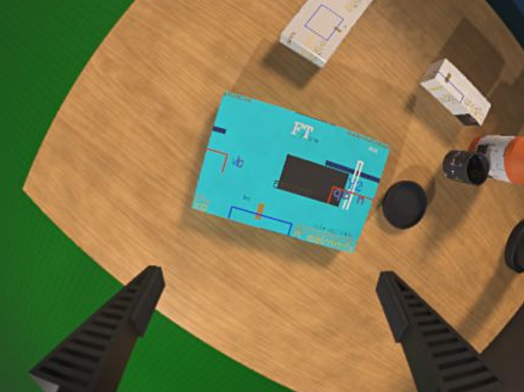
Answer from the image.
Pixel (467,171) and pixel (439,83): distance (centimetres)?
12.5 cm.
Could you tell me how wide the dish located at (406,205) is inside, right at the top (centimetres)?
5.6 cm.
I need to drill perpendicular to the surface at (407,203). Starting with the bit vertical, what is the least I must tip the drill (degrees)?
0 deg.
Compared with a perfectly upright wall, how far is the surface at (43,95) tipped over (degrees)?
90 deg.
